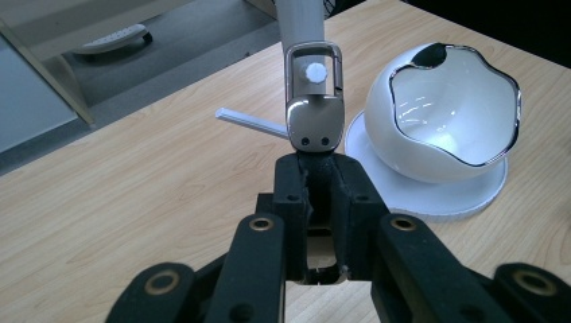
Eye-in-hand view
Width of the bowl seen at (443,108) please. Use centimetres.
roughly 13.5 cm
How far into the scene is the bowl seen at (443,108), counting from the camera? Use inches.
roughly 12.4 in
